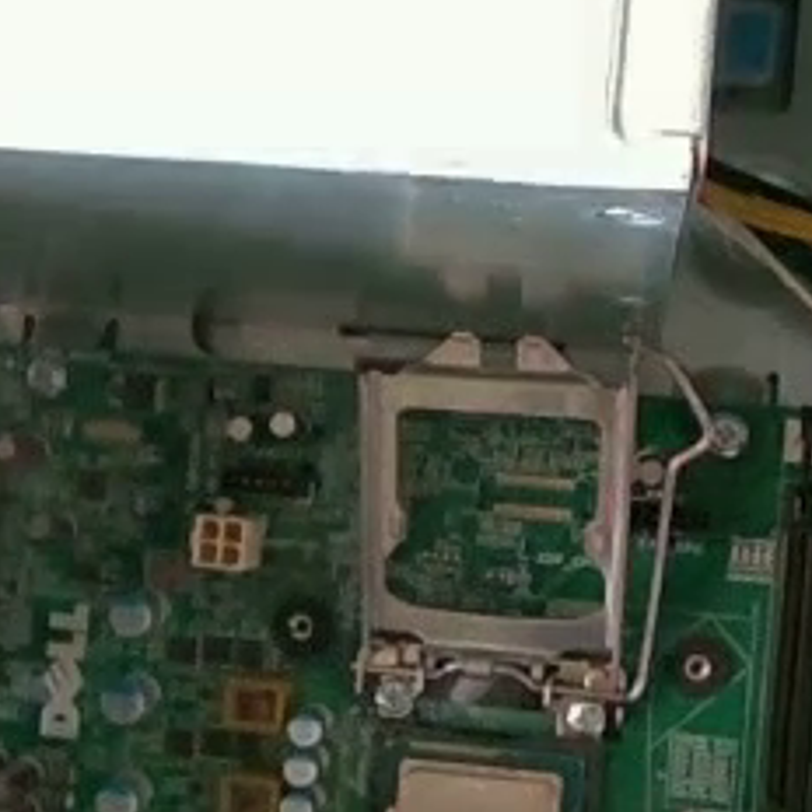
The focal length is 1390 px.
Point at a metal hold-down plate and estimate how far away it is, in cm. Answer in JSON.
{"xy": [414, 645], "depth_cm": 26.0}
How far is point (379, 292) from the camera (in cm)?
21.7
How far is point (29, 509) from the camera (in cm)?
27.5
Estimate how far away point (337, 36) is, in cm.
12.5
